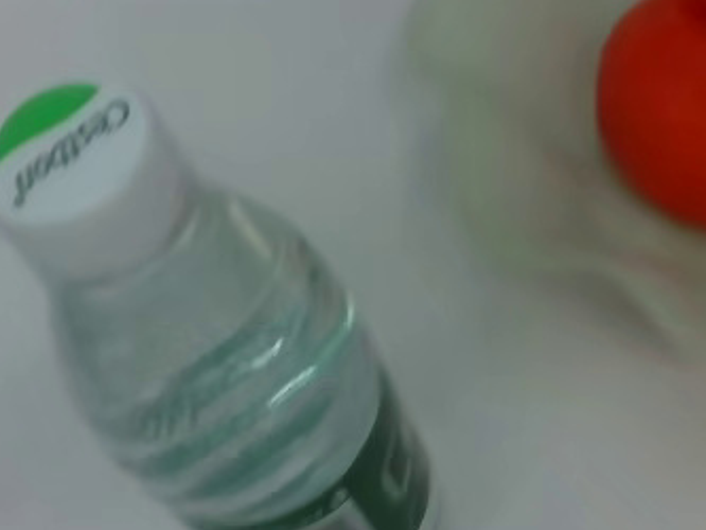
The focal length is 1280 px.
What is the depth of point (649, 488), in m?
0.33
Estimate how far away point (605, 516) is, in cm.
33.0
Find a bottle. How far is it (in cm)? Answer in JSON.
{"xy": [225, 378], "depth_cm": 23.7}
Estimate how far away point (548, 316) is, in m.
0.36
